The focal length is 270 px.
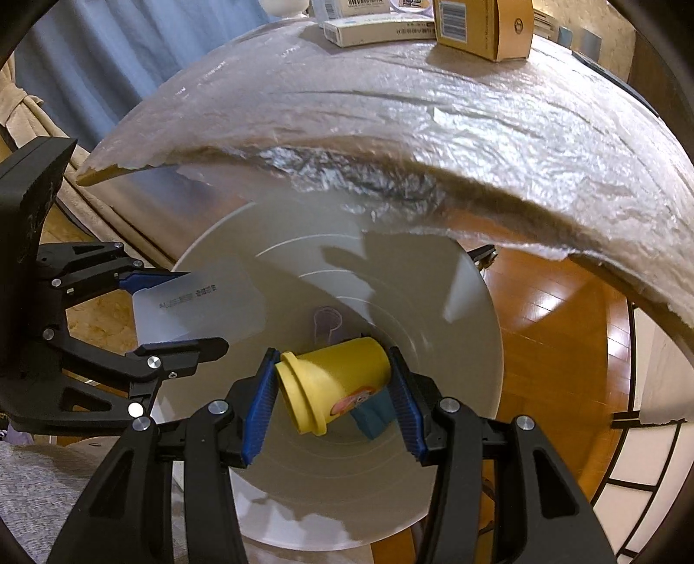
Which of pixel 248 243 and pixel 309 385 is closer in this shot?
pixel 309 385

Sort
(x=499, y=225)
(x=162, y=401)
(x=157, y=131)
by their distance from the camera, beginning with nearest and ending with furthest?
(x=499, y=225), (x=157, y=131), (x=162, y=401)

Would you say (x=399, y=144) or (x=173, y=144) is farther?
(x=173, y=144)

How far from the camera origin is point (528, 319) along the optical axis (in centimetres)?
75.7

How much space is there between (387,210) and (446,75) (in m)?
0.08

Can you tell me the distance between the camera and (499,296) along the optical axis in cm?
81.1

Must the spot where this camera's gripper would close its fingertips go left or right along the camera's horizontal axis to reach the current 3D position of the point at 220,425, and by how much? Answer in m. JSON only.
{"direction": "left", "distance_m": 0.034}

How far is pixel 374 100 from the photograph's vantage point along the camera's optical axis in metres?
0.07

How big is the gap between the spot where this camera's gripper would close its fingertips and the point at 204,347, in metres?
0.07

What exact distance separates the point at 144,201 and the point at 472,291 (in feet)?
2.68

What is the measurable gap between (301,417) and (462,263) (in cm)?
12.7

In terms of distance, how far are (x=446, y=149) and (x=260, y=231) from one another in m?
0.19

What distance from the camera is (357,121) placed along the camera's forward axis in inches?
2.68

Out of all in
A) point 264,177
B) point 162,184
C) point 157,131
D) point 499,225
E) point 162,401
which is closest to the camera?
point 499,225

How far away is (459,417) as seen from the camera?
62 millimetres

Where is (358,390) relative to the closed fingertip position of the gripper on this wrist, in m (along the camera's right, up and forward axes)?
(0.007, 0.000, -0.040)

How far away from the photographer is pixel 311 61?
0.342 feet

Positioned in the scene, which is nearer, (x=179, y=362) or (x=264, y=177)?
(x=264, y=177)

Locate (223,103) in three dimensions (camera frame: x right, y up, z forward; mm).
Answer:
(-56, 92, 99)

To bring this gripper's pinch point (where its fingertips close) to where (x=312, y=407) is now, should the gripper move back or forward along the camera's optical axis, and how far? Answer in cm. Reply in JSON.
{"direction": "back", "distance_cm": 5.3}

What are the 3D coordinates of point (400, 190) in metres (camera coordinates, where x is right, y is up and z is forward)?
(0.016, 0.024, 0.061)

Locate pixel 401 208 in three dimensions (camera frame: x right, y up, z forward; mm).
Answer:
(16, 20, 62)

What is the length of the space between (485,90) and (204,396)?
272mm

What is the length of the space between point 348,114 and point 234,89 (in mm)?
88

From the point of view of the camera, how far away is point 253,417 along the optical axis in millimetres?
69

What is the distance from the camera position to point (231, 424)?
6.6 cm

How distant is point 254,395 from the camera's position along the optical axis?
7.7 cm
